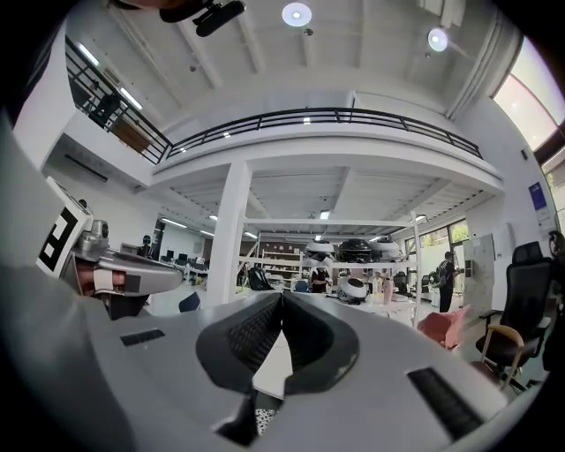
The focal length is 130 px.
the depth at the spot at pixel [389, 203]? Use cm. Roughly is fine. 266 centimeters
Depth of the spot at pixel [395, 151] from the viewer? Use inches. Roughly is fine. 47 inches
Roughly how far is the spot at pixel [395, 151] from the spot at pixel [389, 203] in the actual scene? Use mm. 1896 millimeters
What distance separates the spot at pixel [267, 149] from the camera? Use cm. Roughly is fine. 152 centimeters
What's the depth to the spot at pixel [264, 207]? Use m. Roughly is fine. 3.48 meters
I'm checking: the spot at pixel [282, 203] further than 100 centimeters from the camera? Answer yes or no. yes
